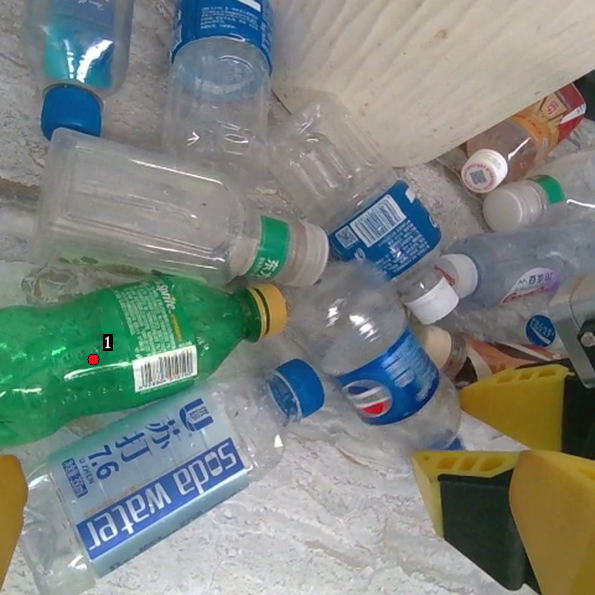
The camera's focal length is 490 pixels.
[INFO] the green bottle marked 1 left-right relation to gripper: left
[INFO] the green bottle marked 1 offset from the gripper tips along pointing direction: 11.2 centimetres
